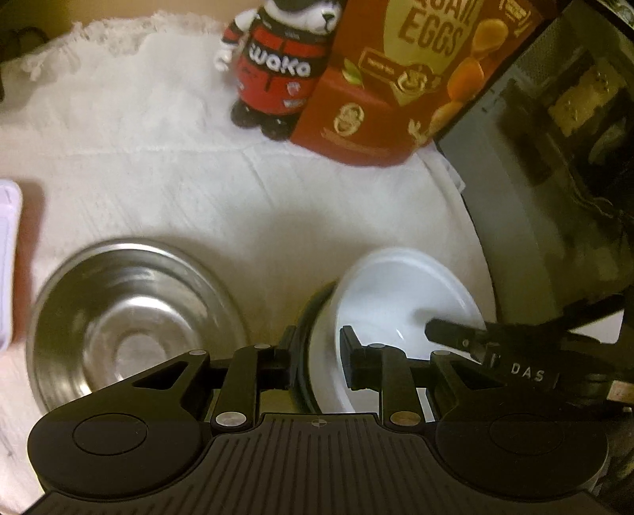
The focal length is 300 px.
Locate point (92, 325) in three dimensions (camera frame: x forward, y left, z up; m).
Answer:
(0.192, 0.197, -0.058)

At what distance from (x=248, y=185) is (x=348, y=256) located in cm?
13.7

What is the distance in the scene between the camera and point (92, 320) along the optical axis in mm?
192

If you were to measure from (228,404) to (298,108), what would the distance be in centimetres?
32.3

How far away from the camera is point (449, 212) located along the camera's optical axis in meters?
0.41

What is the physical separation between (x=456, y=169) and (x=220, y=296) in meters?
0.39

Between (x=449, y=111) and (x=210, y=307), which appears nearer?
(x=210, y=307)

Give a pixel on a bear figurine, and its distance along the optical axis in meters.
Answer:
(281, 67), 0.246 meters

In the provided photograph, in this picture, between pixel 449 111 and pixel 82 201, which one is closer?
pixel 82 201

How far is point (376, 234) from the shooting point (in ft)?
1.17

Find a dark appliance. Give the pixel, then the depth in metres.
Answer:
[555,166], 0.283 metres

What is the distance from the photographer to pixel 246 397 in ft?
0.22

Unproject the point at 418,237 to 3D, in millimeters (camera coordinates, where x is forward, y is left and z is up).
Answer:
(381, -132, 28)

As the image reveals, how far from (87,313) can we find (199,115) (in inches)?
10.24

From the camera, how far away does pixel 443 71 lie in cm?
25.8

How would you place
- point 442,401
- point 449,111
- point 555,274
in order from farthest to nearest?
point 449,111 > point 555,274 > point 442,401

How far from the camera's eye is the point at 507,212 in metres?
0.34

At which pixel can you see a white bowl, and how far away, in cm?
(400, 293), 19.7 cm

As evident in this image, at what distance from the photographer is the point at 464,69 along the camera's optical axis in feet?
0.91

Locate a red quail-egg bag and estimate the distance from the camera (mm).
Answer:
(412, 75), 244 mm

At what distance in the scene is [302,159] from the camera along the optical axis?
0.36 m

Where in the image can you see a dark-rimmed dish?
[307,317]

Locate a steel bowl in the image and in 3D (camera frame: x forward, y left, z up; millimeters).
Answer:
[131, 317], at (210, 162, -51)
